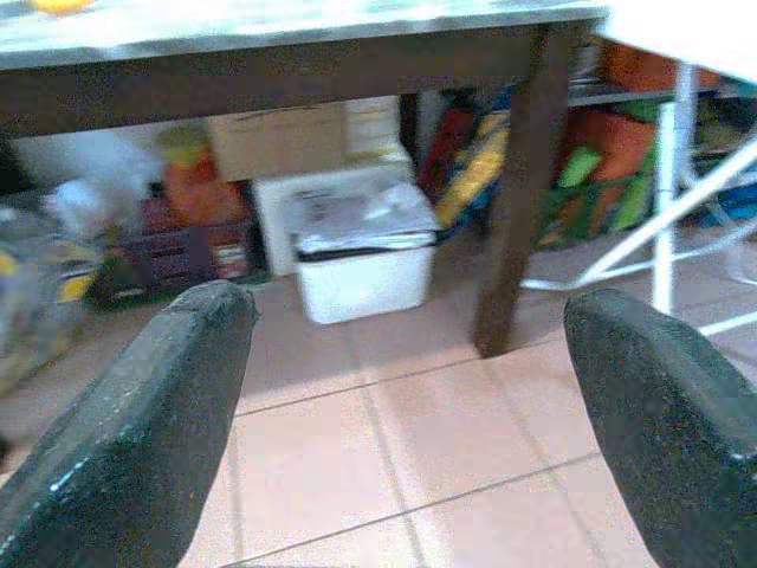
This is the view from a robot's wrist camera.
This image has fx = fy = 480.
<question>Straight-line distance, the table leg @ (x=539, y=97) to the white bin @ (x=374, y=283), in mm? Roughly is fine.</question>
<answer>about 513 millimetres</answer>
<question>Is the table leg @ (x=539, y=97) or the white bin @ (x=374, y=283) the nearer one?</question>
<answer>the table leg</answer>
<question>What's the overall length of the white bin @ (x=374, y=283), in mm? Roughly is fine.</question>
<answer>about 287 millimetres</answer>
